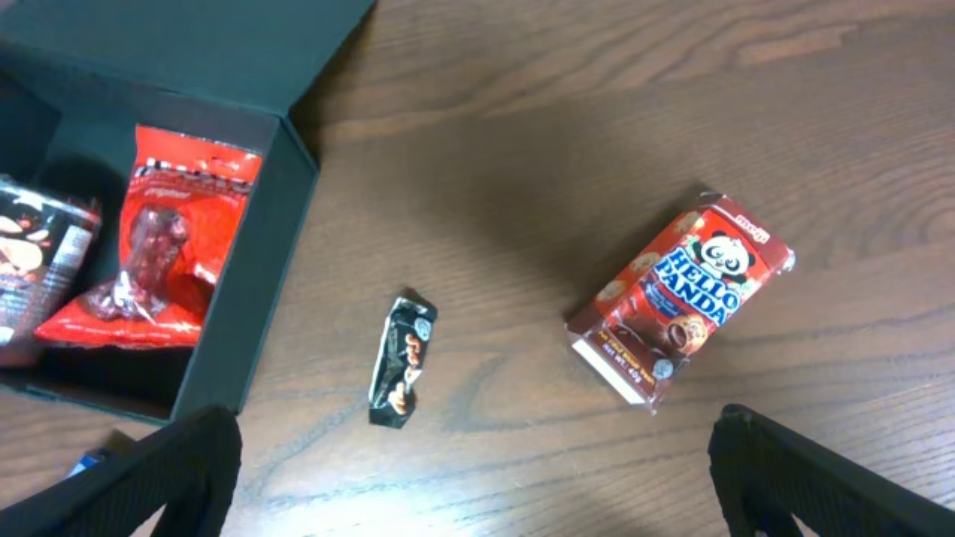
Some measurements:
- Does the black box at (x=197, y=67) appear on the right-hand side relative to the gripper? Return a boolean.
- false
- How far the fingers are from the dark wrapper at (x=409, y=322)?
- 227 millimeters
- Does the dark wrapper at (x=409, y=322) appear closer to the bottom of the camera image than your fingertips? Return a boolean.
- false
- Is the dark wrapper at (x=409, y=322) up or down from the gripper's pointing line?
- down
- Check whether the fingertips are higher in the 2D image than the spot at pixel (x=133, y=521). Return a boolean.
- true
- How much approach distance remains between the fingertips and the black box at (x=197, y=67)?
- 243 millimeters
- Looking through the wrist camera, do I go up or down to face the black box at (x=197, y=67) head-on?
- up
